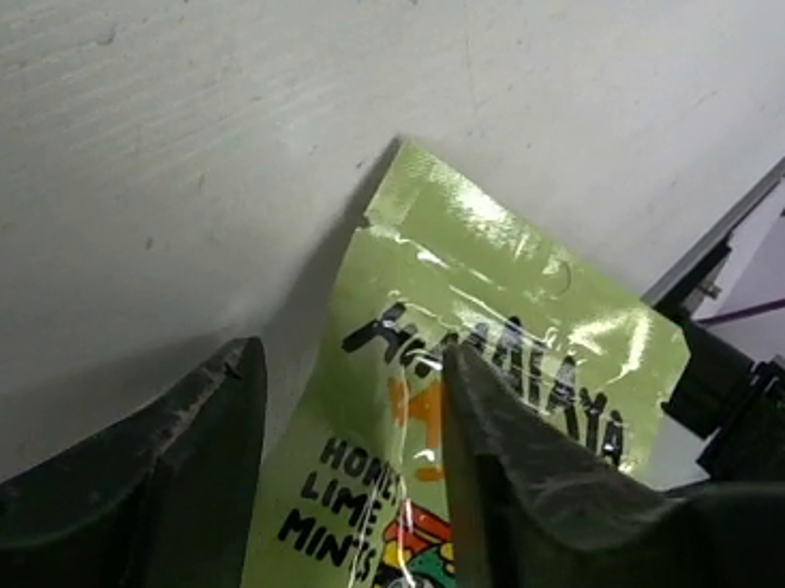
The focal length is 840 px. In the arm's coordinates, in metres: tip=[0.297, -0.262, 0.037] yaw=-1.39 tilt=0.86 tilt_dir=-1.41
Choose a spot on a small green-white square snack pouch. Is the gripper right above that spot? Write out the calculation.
Small green-white square snack pouch: pixel (349, 567)
Where the gripper would land: (272, 303)
Offset right in the image ~ -0.020 m (measured in the arm's xy plane; from this camera angle, the point appears right of the landing spot)
Offset up in the image ~ -0.028 m
Image right, in the arm's axes = (cos(yaw), sin(yaw)) = (cos(-1.39), sin(-1.39)) = (0.180, -0.984)
Image up, in the arm's axes = (-sin(yaw), cos(yaw)) = (0.984, 0.180)
Move = offset right * image right + offset up * image up = -0.020 * (0.180, -0.984) + (-0.028) * (0.984, 0.180) = (-0.031, 0.015) m
Target = tip + move = (0.297, -0.262) + (-0.031, 0.015) = (0.266, -0.247) m
Distance to move = sqrt((-0.031)**2 + 0.015**2) = 0.034 m
Lined up (within 0.02 m)? 0.034 >= 0.02, so no
